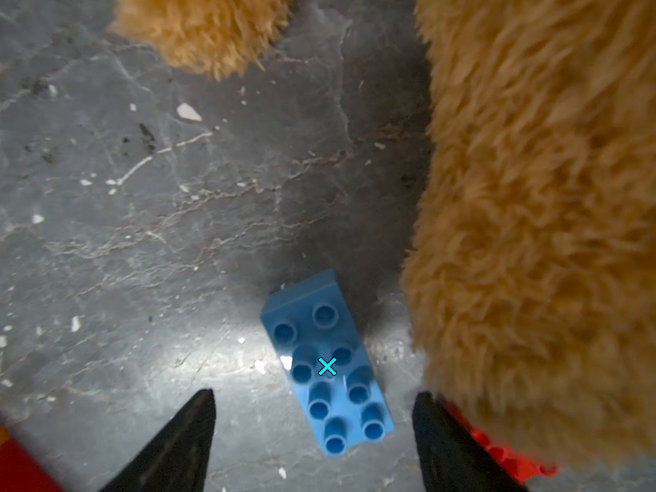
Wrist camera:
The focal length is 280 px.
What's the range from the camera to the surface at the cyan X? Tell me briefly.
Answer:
Somewhere near 4.1 inches.
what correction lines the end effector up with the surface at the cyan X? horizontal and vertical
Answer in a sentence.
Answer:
Move 0.1 inches right and 0.2 inches up to align with the surface at the cyan X.
